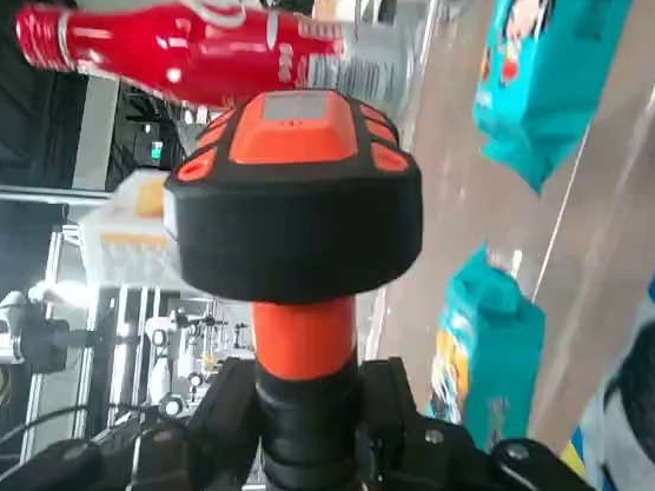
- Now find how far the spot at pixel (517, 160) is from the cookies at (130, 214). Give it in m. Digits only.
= 0.194
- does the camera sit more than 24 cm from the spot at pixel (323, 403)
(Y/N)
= N
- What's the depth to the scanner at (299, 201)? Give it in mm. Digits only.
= 81
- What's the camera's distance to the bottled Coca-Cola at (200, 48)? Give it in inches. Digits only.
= 8.4
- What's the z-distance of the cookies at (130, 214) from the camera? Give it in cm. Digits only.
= 24.5
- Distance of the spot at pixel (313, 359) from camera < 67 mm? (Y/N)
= N
